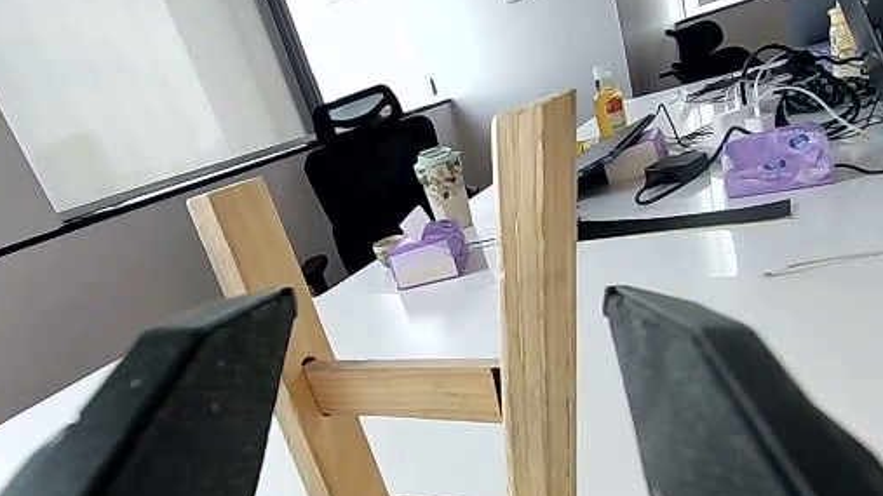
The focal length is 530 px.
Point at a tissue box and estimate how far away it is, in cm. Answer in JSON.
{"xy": [427, 258], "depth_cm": 73.9}
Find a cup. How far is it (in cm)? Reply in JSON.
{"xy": [438, 169], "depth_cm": 93.4}
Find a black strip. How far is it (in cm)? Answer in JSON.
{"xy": [627, 227], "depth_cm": 71.4}
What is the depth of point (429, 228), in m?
0.767
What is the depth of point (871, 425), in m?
0.298
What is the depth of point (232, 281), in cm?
19.6
